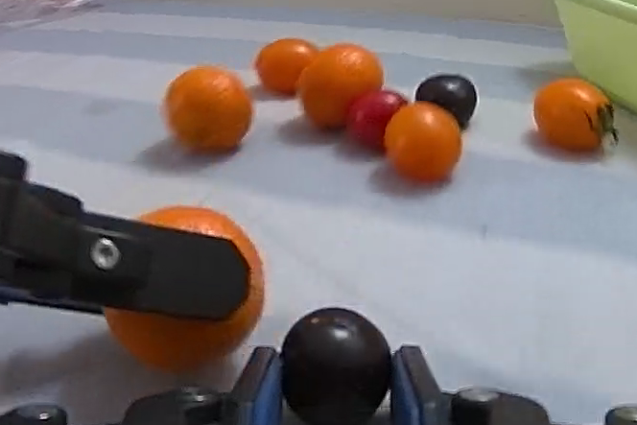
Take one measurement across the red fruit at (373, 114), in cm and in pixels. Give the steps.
Physical size ≈ 2.5 cm
Endpoints: (358, 144), (387, 89)
Size in pixels = √((387 - 358)² + (144 - 89)²) = 62 px
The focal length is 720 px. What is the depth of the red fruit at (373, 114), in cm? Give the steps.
Distance = focal length · physical size / size in pixels = 720 · 2.5 / 62 = 29.0 cm
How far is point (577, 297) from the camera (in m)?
0.20
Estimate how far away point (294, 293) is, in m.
0.21
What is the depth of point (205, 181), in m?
0.27
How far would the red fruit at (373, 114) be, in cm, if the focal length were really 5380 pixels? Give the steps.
Distance = focal length · physical size / size in pixels = 5380 · 2.5 / 62 = 216.9 cm
